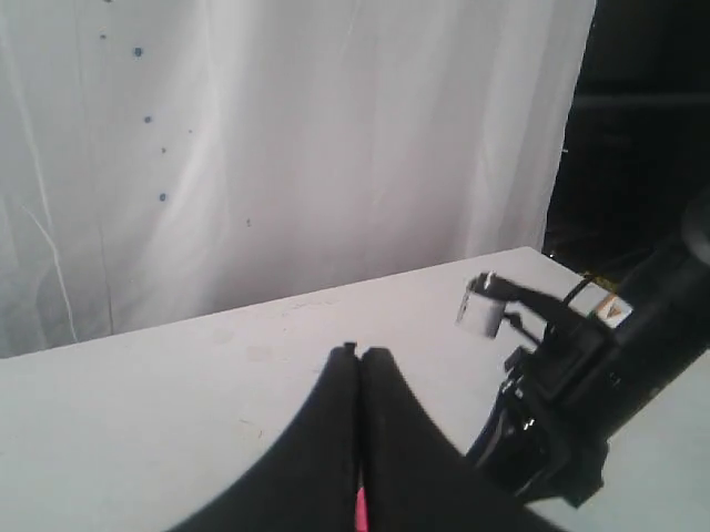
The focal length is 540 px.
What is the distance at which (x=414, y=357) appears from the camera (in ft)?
2.347

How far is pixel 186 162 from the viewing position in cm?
75.0

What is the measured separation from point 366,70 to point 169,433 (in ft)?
1.826

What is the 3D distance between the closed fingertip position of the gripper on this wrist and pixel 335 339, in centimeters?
62.5

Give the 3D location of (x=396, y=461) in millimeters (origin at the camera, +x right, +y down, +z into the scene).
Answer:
(6, 30, 74)

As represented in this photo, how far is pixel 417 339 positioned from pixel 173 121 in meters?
0.440

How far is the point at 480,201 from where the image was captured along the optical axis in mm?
1038

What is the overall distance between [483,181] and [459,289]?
238mm

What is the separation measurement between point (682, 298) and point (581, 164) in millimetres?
2766

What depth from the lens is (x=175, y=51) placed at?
2.265 feet

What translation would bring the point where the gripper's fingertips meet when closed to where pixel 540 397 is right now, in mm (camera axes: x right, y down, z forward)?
(129, 77, 264)

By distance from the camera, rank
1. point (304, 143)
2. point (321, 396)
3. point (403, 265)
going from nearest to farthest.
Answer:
1. point (321, 396)
2. point (304, 143)
3. point (403, 265)

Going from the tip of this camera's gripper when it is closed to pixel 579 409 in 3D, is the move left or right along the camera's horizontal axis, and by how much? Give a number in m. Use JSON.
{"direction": "right", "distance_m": 0.150}

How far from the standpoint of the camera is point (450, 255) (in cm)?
106.1

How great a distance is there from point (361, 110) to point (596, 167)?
232.6 cm

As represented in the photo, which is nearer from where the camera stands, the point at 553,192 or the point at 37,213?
the point at 37,213

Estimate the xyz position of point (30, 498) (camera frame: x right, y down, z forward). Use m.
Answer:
(-0.282, 0.224, 0.479)

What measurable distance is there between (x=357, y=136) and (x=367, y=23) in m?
0.163

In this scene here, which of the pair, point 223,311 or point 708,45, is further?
point 708,45

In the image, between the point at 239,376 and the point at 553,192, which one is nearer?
the point at 239,376

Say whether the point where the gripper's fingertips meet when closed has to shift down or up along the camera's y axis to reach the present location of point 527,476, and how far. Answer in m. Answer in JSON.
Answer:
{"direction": "down", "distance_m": 0.129}

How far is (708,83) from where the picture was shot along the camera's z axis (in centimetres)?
212.9

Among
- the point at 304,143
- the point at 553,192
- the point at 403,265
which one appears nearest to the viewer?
the point at 304,143

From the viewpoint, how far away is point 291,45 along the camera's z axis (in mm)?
745

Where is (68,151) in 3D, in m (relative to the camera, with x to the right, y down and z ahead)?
(-0.355, -0.112, 0.685)

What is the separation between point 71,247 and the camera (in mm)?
731

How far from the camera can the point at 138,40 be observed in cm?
66.9
